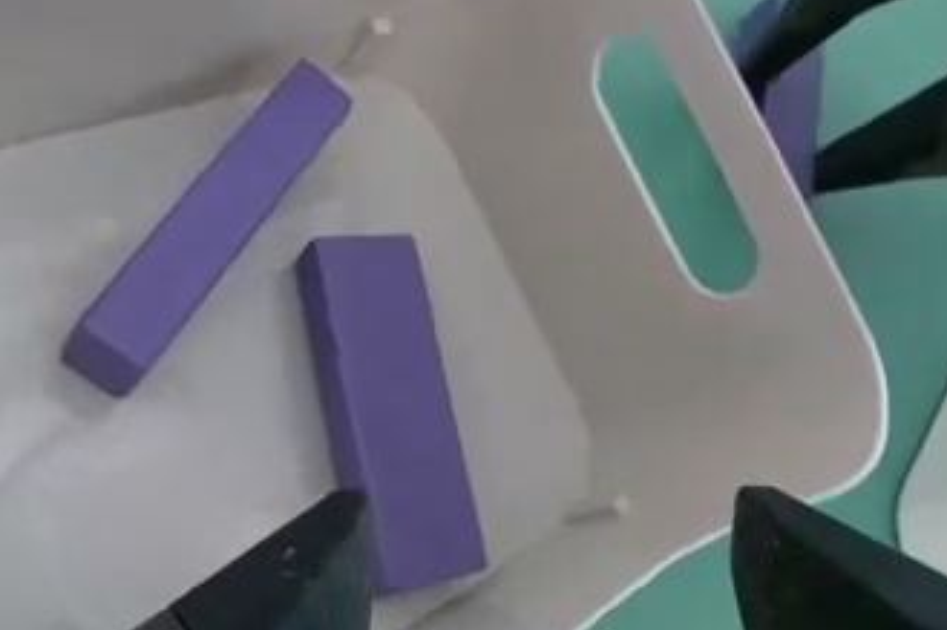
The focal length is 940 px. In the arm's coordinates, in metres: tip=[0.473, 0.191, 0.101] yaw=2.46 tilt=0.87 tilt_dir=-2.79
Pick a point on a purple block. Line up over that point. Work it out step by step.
Purple block: pixel (153, 294)
Spot straight below the gripper: (282, 620)
Error right in the picture: about -0.037 m
Error up in the picture: about 0.051 m
Picture right, in the arm's axes = (cos(yaw), sin(yaw)) = (cos(2.46), sin(2.46)) = (-0.777, 0.630)
Picture up, in the arm's axes = (-sin(yaw), cos(yaw)) = (-0.630, -0.777)
Move = error right * picture right + error up * picture up = -0.037 * (-0.777, 0.630) + 0.051 * (-0.630, -0.777) = (-0.003, -0.063) m
Target = tip + move = (0.473, 0.191) + (-0.003, -0.063) = (0.470, 0.128) m
Distance to move = sqrt((-0.003)^2 + (-0.063)^2) = 0.063 m
Already lined up (within 0.02 m)? 0.063 >= 0.02, so no
